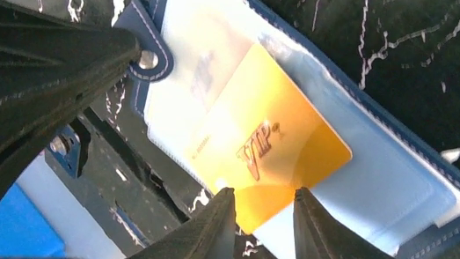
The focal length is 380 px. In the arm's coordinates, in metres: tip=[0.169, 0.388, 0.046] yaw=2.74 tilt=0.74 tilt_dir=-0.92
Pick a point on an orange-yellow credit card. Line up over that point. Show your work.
Orange-yellow credit card: pixel (266, 150)
Where the gripper would land: (273, 170)
Gap right in the image ≈ -0.004 m
Gap up in the image ≈ 0.008 m
Image right, in the arm's axes = (cos(yaw), sin(yaw)) = (cos(2.74), sin(2.74)) = (-0.920, 0.391)
Image up, in the arm's axes = (-sin(yaw), cos(yaw)) = (-0.391, -0.920)
Move = gap right · image right + gap up · image up = -0.004 · (-0.920, 0.391) + 0.008 · (-0.391, -0.920) = (0.001, -0.009) m
Goal = tip + move = (0.169, 0.388) + (0.001, -0.009) = (0.170, 0.379) m
Length of the move = √(0.001² + (-0.009)²) = 0.009 m
Lined up before moving (within 0.02 m)? 0.009 < 0.02, so yes
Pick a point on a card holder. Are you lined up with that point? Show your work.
Card holder: pixel (397, 189)
Where the gripper would land: (273, 170)
Gap right in the image ≈ 0.049 m
Gap up in the image ≈ 0.007 m (as if seen from straight overhead; perspective puts the point's pixel below the landing spot)
Image right, in the arm's axes = (cos(yaw), sin(yaw)) = (cos(2.74), sin(2.74)) = (-0.920, 0.391)
Image up, in the arm's axes = (-sin(yaw), cos(yaw)) = (-0.391, -0.920)
Move = gap right · image right + gap up · image up = 0.049 · (-0.920, 0.391) + 0.007 · (-0.391, -0.920) = (-0.048, 0.013) m
Goal = tip + move = (0.169, 0.388) + (-0.048, 0.013) = (0.121, 0.401) m
Length of the move = √((-0.048)² + 0.013²) = 0.050 m
Lined up (within 0.02 m)? 0.050 ≥ 0.02, so no
